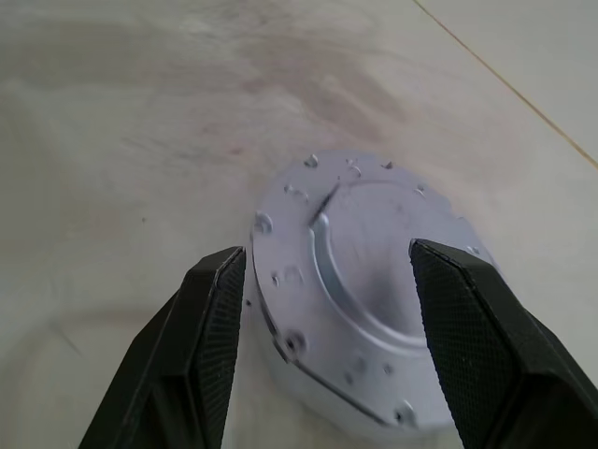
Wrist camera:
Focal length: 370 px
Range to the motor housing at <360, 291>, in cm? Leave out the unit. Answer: 10.3
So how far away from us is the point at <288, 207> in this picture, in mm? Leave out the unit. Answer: 121
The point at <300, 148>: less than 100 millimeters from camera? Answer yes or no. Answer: No
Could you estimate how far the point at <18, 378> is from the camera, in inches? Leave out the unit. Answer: 4.4
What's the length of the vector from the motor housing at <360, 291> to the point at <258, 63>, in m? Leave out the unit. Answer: 0.200
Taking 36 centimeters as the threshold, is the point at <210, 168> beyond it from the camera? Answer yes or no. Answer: No
